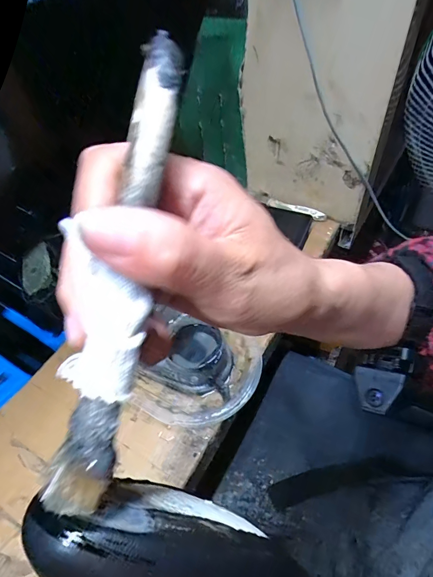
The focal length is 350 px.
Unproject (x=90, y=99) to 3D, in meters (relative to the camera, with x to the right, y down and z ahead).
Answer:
(-0.226, -0.339, 0.643)

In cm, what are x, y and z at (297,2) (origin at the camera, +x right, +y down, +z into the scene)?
(7.7, -27.0, 33.9)

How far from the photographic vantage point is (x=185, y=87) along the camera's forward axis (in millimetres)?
550

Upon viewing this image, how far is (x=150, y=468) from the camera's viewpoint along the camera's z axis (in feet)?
1.157

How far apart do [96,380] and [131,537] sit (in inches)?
2.28

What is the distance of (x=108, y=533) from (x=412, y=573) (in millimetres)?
282

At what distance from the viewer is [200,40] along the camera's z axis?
0.484m

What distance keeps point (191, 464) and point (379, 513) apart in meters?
0.206

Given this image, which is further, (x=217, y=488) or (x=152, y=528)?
(x=217, y=488)

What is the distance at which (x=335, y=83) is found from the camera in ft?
1.403

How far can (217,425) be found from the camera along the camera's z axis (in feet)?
1.223

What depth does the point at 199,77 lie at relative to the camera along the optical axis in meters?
0.524

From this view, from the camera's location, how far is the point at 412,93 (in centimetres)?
48.1

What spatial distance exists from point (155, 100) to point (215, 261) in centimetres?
5.3

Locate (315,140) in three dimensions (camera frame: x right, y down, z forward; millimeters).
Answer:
(140, -209, 501)

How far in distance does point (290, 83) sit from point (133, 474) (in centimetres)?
49.4

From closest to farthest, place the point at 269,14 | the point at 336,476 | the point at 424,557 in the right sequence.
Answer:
1. the point at 424,557
2. the point at 269,14
3. the point at 336,476

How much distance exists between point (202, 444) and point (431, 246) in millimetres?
282

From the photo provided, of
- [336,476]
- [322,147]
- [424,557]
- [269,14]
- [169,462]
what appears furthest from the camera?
[322,147]

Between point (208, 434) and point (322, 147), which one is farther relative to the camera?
point (322, 147)

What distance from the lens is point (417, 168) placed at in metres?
0.569

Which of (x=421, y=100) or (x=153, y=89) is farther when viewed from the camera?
(x=421, y=100)

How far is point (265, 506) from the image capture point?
18.32 inches
